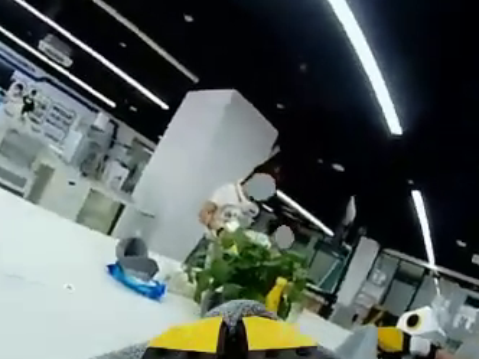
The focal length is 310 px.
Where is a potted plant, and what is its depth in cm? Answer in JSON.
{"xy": [245, 266], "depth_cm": 86.7}
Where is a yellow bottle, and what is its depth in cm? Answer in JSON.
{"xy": [274, 296], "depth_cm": 82.8}
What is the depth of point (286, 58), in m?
3.025
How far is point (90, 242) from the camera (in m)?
0.951
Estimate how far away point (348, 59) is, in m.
2.619
